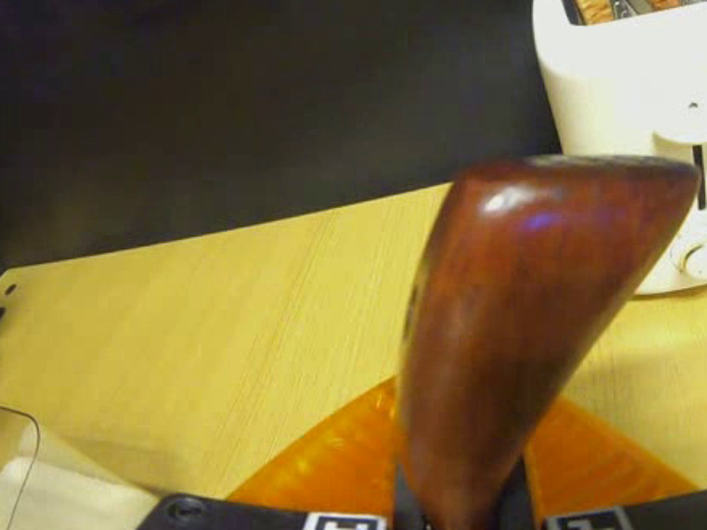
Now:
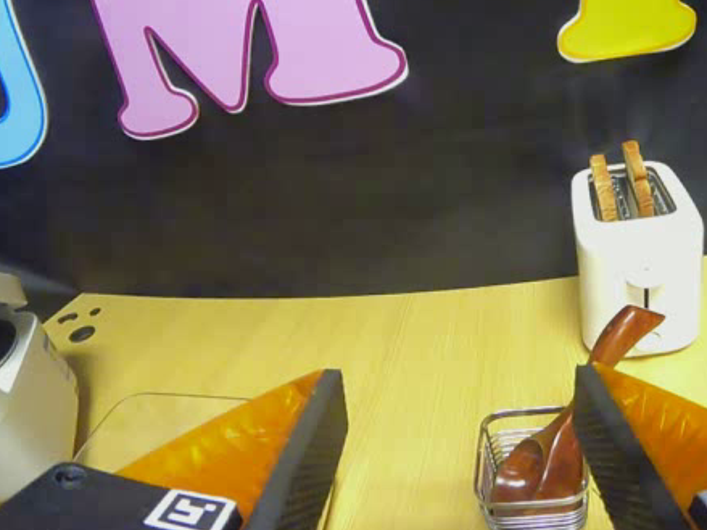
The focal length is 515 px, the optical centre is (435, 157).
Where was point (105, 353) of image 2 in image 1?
[1, 345]
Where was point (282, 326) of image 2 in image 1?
[172, 281]
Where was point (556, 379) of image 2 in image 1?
hidden
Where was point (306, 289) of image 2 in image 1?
[201, 224]
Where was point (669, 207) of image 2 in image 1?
out of view
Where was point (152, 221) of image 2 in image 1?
[5, 167]
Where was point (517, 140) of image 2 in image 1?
out of view
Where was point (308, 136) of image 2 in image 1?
out of view
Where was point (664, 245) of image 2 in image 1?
out of view
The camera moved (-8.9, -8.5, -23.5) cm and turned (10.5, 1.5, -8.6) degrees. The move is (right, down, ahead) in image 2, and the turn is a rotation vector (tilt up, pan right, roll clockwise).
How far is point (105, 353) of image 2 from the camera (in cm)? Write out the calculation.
In image 1: (1, 345)
Lens distortion: too large to triangulate
Depth by eye: about 61.3 cm
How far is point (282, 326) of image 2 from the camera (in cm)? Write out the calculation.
In image 1: (172, 281)
Lens distortion: too large to triangulate
Depth by eye: about 66.1 cm
